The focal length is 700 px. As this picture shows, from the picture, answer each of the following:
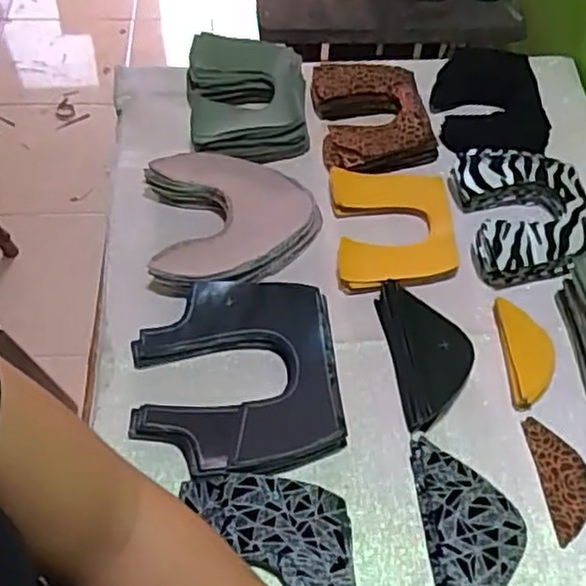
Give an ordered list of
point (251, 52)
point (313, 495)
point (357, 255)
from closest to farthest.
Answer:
point (313, 495) < point (357, 255) < point (251, 52)

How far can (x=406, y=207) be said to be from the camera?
77.3 cm

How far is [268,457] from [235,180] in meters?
0.316

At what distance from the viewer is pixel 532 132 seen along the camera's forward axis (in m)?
0.826

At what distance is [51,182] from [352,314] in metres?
1.345

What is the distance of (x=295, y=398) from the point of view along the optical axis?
62.3 centimetres

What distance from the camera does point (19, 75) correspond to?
2210mm

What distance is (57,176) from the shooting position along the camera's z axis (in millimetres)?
1828

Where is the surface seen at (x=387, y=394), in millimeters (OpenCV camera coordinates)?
(89, 95, 659)

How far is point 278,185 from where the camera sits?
29.80 inches

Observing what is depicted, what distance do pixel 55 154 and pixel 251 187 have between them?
1.289m

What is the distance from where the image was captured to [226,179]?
758mm

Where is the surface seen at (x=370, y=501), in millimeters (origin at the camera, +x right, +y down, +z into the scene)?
(66, 178, 605)

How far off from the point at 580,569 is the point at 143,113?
2.252ft

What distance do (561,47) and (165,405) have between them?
0.729m

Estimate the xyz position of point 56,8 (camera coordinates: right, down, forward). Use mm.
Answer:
(-851, -1026, 2463)

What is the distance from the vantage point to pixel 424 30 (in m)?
1.003

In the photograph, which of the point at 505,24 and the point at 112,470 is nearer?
the point at 112,470

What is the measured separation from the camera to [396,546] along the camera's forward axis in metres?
0.586

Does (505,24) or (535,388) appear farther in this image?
(505,24)

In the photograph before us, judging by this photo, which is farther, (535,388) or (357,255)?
(357,255)

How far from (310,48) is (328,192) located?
330 mm

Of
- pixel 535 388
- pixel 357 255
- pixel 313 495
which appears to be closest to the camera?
pixel 313 495
